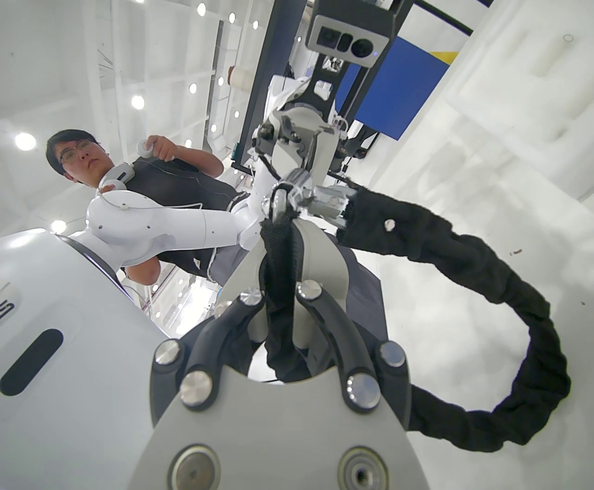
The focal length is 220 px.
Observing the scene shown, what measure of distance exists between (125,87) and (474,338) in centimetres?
491.1

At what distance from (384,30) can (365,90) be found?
2.055 feet

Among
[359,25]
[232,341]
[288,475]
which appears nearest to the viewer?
[288,475]

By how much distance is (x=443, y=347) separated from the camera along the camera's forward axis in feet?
0.840

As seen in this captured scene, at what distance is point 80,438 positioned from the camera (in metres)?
0.201

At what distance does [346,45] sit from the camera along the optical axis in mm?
176

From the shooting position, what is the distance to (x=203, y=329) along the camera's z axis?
0.075m

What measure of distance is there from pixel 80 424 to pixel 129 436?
0.052 m

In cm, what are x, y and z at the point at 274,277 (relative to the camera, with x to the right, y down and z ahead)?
(-0.8, 2.0, 11.2)

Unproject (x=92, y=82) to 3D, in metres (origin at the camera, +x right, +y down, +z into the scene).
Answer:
(-2.837, -2.229, 2.961)

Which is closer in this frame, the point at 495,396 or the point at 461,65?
the point at 495,396

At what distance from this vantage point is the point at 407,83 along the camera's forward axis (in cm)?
154.8

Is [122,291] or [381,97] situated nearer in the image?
[122,291]

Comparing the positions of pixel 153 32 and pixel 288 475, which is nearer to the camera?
pixel 288 475

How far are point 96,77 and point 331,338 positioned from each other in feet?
15.294

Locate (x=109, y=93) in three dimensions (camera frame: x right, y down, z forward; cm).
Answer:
(-278.5, -223.2, 323.2)

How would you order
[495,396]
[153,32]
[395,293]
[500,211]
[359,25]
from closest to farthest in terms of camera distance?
[359,25] < [495,396] < [500,211] < [395,293] < [153,32]

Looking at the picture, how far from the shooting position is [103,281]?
0.293m

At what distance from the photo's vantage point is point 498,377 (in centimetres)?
18.7

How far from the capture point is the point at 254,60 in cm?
552.3

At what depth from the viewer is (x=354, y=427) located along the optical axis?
0.166ft

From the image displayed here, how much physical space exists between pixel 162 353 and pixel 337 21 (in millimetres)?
234

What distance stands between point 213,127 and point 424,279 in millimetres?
6124
